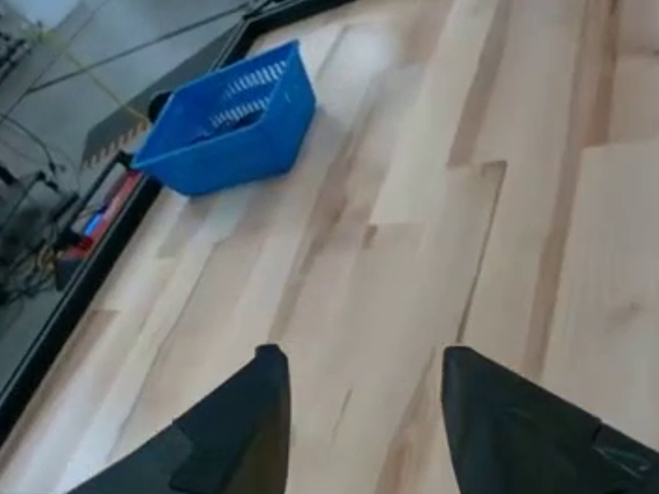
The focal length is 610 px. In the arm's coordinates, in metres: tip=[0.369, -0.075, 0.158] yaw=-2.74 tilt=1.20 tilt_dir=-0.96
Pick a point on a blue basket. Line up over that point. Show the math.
Blue basket: at (266, 111)
Where the gripper would land: below the image
Gap right in the image ≈ -0.109 m
Gap up in the image ≈ 0.349 m
Image right, in the arm's axes = (cos(yaw), sin(yaw)) = (cos(-2.74), sin(-2.74)) = (-0.920, -0.391)
Image up, in the arm's axes = (-sin(yaw), cos(yaw)) = (0.391, -0.920)
Move = gap right × image right + gap up × image up = -0.109 × (-0.920, -0.391) + 0.349 × (0.391, -0.920) = (0.237, -0.278) m
Goal = tip + move = (0.369, -0.075) + (0.237, -0.278) = (0.606, -0.353) m
Length of the move = √(0.237² + (-0.278)²) = 0.365 m
Lined up to begin with (within 0.02 m)? 0.365 ≥ 0.02, so no
